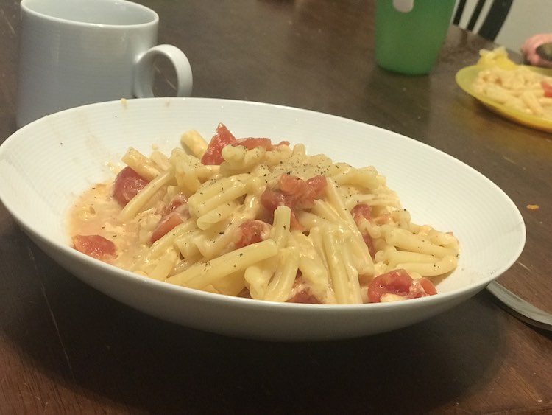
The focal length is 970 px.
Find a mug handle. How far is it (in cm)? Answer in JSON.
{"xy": [148, 71], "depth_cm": 53.3}
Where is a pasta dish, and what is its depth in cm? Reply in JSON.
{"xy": [260, 224], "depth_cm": 41.2}
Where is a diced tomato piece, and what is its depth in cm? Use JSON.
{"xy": [399, 286], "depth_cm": 39.9}
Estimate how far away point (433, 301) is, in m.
0.350
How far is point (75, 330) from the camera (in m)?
0.379
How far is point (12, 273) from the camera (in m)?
0.404
